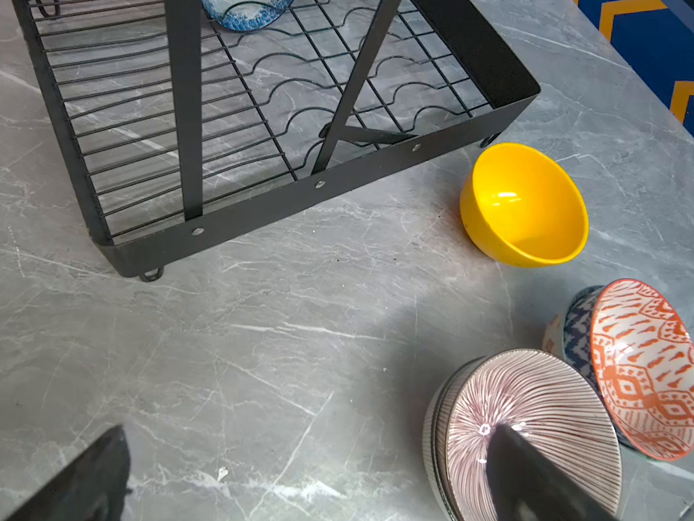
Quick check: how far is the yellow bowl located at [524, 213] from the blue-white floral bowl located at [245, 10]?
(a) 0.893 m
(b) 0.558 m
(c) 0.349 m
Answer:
c
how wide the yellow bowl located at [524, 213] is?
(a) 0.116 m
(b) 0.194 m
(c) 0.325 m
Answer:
a
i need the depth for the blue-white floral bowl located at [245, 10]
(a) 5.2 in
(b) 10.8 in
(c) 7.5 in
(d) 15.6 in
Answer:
d
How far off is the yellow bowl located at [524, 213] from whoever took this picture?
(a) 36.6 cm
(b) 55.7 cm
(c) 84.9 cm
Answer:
a
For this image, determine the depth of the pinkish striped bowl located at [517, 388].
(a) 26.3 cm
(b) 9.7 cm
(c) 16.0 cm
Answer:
a
